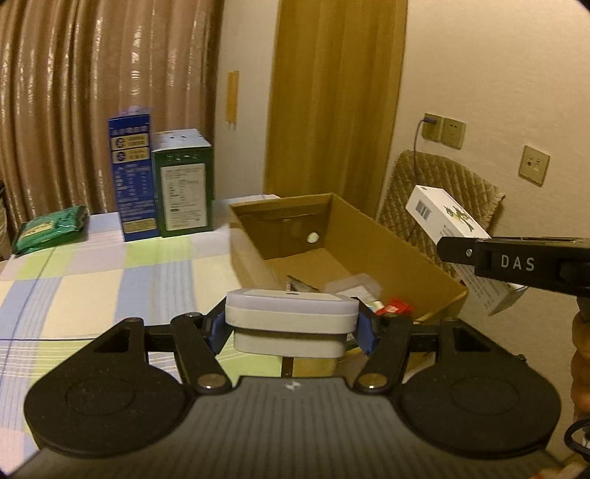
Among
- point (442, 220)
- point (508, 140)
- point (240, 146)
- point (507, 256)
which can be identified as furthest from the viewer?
point (240, 146)

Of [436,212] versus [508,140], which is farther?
[508,140]

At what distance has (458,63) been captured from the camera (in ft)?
1.992

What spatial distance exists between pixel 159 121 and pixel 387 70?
1.112 metres

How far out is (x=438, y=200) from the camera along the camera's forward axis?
21.1 cm

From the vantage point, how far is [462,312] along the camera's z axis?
0.758 metres

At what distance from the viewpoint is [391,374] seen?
0.203ft

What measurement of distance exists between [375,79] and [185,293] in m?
0.850

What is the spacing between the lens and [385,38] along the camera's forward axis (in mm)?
720

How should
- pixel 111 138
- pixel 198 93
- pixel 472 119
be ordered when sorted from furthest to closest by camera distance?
pixel 198 93, pixel 472 119, pixel 111 138

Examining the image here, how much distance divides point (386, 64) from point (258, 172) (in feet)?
1.913

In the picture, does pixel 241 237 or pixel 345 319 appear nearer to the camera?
pixel 345 319

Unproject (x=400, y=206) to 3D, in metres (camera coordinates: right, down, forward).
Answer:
(0.361, -0.099, 0.876)

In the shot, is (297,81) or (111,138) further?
(297,81)

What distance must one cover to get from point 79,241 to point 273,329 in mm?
628

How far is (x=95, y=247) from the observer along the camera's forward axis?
49.6 cm

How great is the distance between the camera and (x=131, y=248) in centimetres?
51.7

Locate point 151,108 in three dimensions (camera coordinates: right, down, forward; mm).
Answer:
(-719, -647, 1164)

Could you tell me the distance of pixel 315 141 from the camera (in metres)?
0.808

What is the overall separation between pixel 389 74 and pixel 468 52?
1.001 feet

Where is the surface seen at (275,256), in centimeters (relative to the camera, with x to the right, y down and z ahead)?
(-3.4, 3.9, 53.2)

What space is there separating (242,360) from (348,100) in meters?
0.785

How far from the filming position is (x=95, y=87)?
3.137 feet
